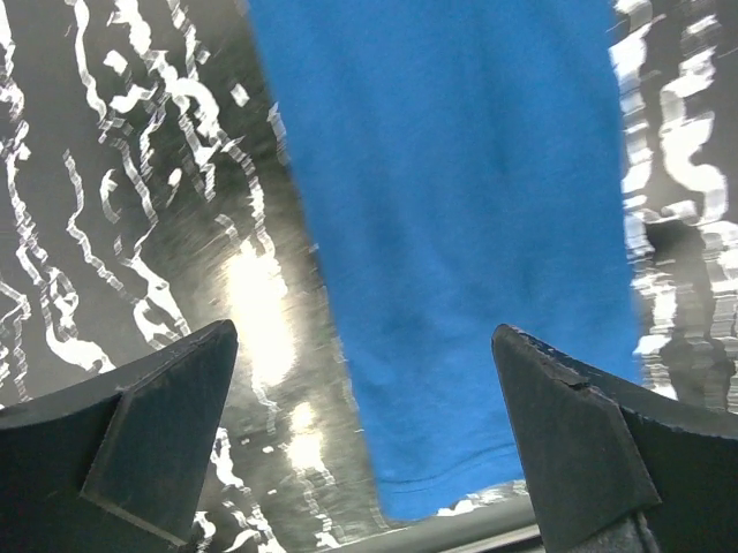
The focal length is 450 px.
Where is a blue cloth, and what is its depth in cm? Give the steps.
Pixel: (454, 138)
Opposite edges: (320, 262), (619, 182)
Apparent span = sqrt((619 - 320)^2 + (262 - 182)^2) = 310 px
Physical span ≈ 18.2 cm
Distance from the camera = focal length * physical span / apparent span = 450 * 18.2 / 310 = 26.4 cm
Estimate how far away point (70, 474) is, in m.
0.069
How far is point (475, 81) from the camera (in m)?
0.247
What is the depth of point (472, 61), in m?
0.246
